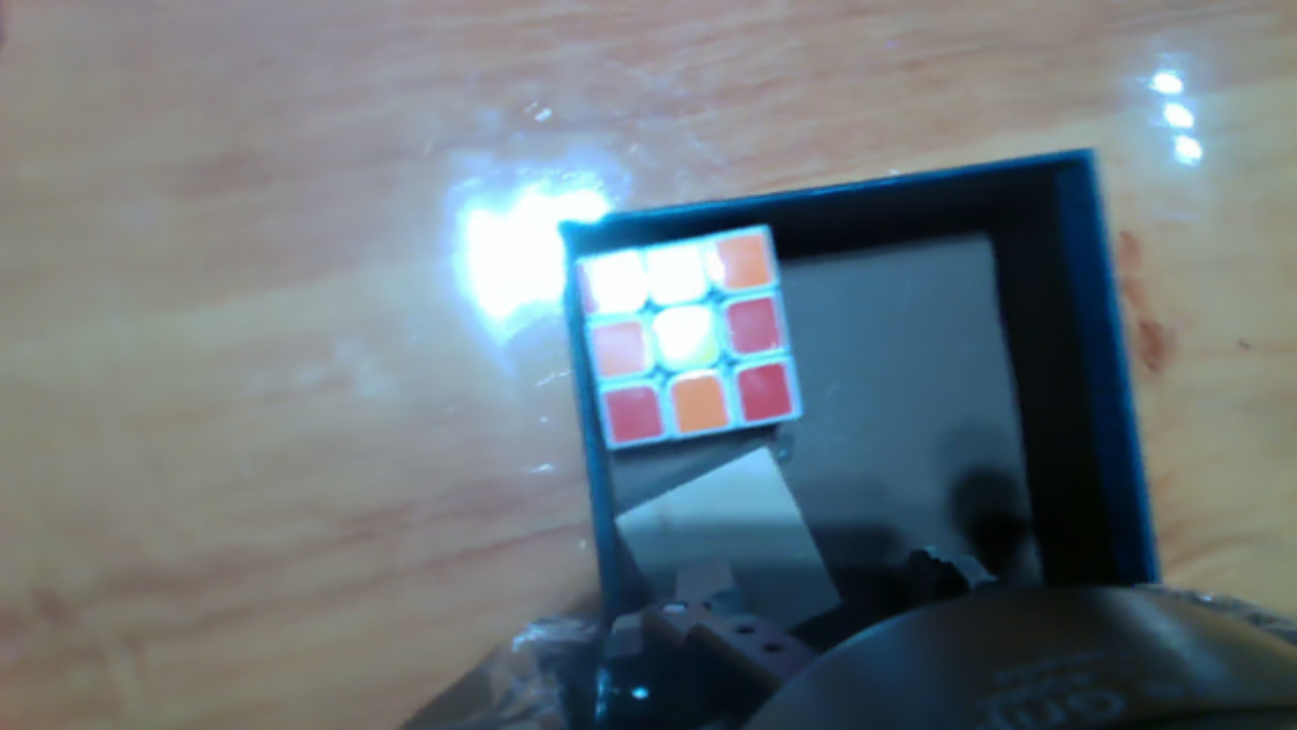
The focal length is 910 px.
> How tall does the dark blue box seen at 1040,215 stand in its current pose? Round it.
3 inches.
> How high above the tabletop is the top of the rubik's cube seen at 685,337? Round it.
3 inches.
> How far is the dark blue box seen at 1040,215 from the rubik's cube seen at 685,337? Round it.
5 inches.
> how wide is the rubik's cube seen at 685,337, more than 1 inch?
Yep.
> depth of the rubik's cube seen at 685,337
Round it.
10 inches.
